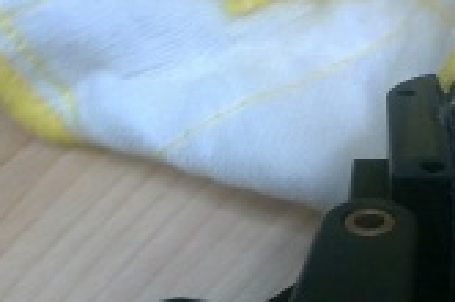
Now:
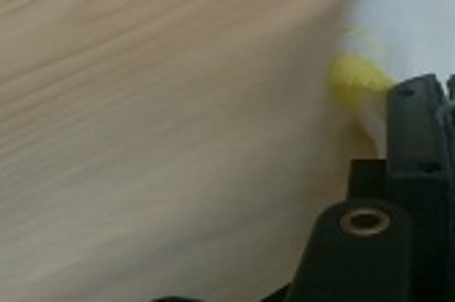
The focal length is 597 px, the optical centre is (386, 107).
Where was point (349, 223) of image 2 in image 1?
on the gripper
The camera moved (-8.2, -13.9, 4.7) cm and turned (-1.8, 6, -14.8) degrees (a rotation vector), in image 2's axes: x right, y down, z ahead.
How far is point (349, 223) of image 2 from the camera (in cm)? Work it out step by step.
Same point in image 1: it moves with the camera, so can't triangulate
Depth by eye ≈ 7.4 cm
